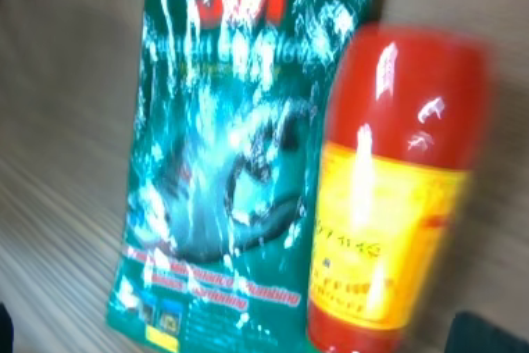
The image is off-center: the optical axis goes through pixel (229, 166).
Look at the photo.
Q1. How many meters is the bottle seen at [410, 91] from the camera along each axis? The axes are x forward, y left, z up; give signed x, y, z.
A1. (0.169, -0.068, 0.028)

